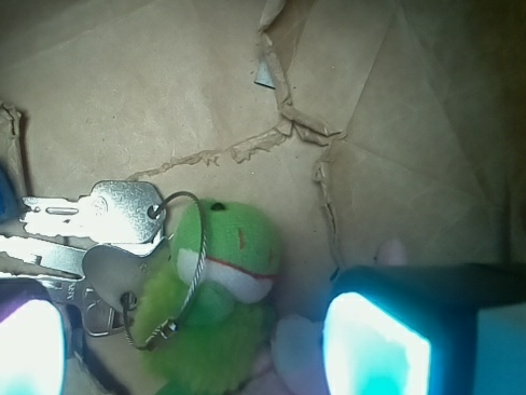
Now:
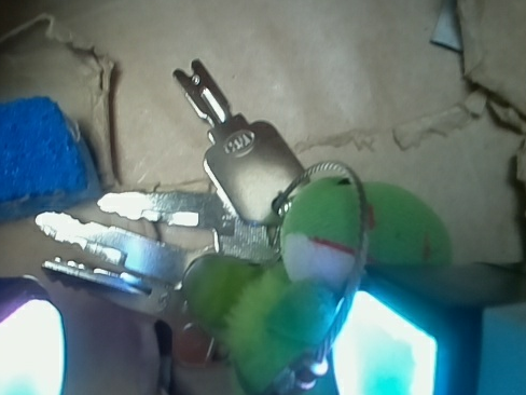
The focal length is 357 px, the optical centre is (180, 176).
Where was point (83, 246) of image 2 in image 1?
[9, 253]
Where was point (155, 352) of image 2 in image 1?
[69, 327]
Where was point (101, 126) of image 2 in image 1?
[15, 163]
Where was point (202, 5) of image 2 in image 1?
[87, 63]
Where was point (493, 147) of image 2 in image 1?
[302, 156]
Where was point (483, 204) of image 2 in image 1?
[297, 198]
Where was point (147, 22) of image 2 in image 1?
[46, 77]
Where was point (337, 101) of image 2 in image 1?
[189, 131]
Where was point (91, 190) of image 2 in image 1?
[9, 213]
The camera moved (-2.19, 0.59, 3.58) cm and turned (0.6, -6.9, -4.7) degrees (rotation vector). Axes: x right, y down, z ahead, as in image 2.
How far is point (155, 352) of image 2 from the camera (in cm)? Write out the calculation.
Match in image 1: (69, 327)
Lens distortion: small
Corrected for the turn = (69, 327) rotated by (-0.6, 6.9, 4.7) degrees = (103, 319)
Shift in x = 103 − 155 = -52 px
Pixels from centre = 103 − 180 = -77 px
Depth = (focal length × move right − pixels from centre × move ahead) / shift = (357 × (-2.19) − (-77) × 3.58) / (-52) = (-781.83 − (-275.66)) / (-52) = -506.17 / (-52) = 9.7 cm
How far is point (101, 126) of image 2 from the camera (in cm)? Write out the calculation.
Match in image 1: (15, 163)
Lens distortion: small
Corrected for the turn = (15, 163) rotated by (-0.6, 6.9, 4.7) degrees = (66, 156)
Shift in x = 66 − 101 = -35 px
Pixels from centre = 66 − 180 = -114 px
Depth = (focal length × move right − pixels from centre × move ahead) / shift = (357 × (-2.19) − (-114) × 3.58) / (-35) = (-781.83 − (-408.12)) / (-35) = -373.71 / (-35) = 10.7 cm
